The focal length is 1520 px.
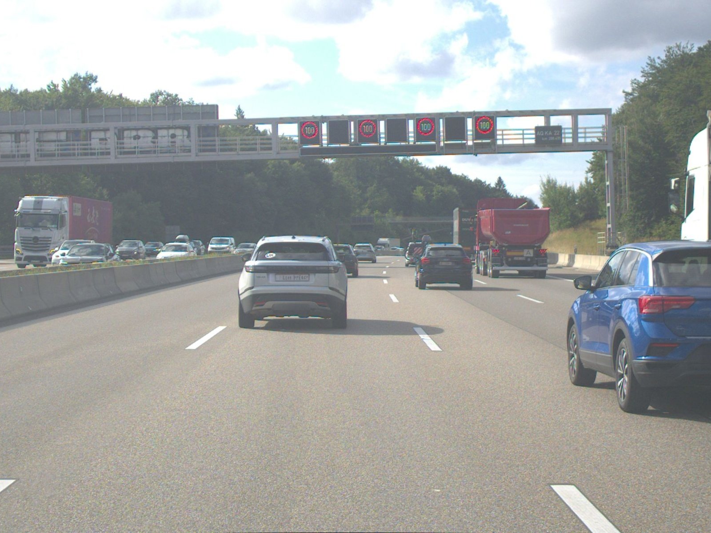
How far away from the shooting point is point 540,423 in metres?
13.1

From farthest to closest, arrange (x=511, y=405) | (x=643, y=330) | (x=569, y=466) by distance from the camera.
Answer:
(x=511, y=405), (x=643, y=330), (x=569, y=466)

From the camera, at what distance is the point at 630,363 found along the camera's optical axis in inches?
540

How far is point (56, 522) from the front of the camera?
27.0 ft

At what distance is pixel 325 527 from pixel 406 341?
50.1ft

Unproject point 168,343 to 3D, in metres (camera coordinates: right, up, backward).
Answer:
(-2.82, -1.15, -22.95)

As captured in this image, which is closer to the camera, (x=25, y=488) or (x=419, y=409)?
(x=25, y=488)

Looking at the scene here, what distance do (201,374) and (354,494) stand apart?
8358 millimetres

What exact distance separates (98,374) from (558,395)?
538 cm

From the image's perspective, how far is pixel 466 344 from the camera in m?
22.8

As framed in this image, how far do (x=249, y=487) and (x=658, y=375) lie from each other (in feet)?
15.2

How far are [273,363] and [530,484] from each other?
9786 millimetres

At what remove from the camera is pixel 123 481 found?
383 inches

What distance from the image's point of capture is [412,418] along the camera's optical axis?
13.4 metres

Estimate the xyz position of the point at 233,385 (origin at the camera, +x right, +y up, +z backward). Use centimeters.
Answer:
(-130, -127, -1629)

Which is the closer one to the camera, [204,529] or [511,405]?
[204,529]

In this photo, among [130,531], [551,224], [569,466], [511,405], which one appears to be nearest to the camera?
[130,531]

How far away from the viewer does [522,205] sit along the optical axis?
244 feet

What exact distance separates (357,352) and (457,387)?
202 inches

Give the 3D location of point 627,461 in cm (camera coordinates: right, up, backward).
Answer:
(187, -134, -1052)

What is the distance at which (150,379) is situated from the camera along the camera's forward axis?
1684cm

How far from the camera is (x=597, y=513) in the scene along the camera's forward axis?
28.6 ft

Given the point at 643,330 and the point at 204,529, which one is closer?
the point at 204,529
